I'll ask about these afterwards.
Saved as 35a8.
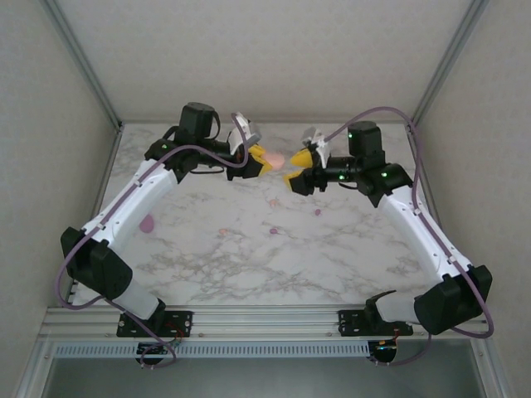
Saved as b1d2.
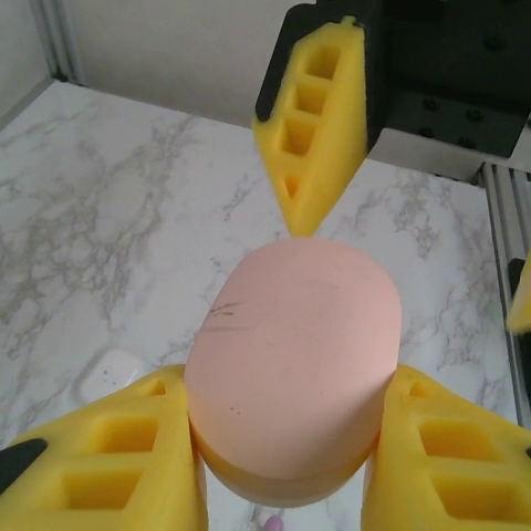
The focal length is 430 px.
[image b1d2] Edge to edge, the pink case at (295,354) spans 36 millimetres.
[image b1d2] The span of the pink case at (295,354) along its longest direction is 56 millimetres.
